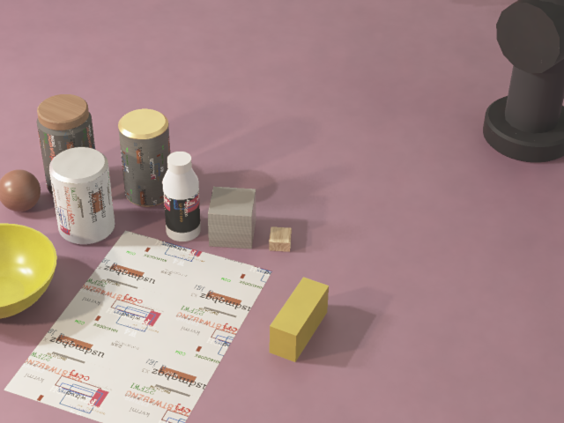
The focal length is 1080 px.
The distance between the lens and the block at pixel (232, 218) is 4.5 feet.
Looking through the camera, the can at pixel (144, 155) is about 4.6 feet away.
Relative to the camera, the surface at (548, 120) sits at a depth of 5.1 feet.
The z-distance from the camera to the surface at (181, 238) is 4.6 feet.
